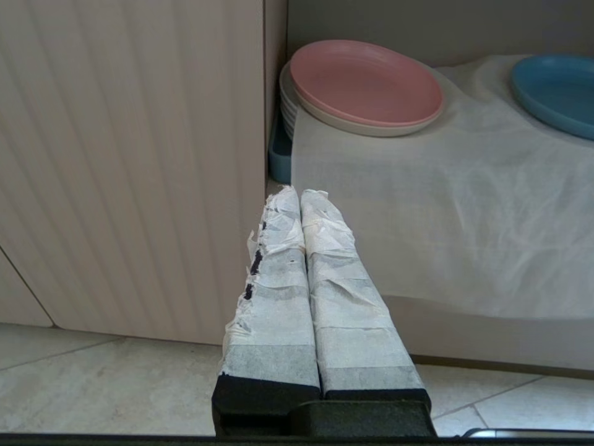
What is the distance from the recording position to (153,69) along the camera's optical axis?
0.381 meters

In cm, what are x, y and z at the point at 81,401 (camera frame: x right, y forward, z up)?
(-39.7, 71.2, -32.9)

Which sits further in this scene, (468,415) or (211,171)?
(468,415)

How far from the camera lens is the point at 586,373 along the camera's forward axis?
2.571 feet

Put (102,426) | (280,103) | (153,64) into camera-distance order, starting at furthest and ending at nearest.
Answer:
1. (102,426)
2. (280,103)
3. (153,64)

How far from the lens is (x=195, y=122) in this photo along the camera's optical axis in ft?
1.383

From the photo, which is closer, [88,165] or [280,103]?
[88,165]

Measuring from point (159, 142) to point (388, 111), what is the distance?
282mm

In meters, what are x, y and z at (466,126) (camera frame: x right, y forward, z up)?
(0.210, 0.524, 0.121)

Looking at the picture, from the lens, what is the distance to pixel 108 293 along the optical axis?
65.5cm

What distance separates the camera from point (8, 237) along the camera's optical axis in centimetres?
56.8

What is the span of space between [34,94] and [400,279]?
1.658ft

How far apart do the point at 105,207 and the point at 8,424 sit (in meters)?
0.491

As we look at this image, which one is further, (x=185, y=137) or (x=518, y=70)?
(x=518, y=70)

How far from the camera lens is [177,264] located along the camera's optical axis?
0.593m

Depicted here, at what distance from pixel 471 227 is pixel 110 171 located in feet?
1.464

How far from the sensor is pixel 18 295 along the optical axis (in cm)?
67.7

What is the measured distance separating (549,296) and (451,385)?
28.6cm

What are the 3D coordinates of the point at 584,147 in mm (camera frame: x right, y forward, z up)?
(330, 493, 87)

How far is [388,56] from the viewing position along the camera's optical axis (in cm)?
60.4

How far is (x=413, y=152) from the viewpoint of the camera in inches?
19.40

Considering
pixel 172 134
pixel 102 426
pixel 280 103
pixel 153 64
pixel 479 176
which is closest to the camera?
pixel 153 64

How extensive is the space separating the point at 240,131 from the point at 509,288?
0.431 meters
